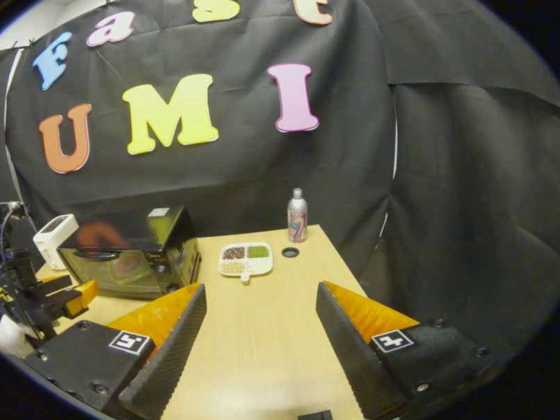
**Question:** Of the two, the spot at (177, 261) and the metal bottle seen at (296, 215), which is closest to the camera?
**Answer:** the spot at (177, 261)

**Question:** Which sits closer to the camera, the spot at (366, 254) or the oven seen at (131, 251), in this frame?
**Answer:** the oven seen at (131, 251)

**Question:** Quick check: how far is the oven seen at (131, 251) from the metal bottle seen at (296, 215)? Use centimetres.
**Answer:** approx. 47.6 cm

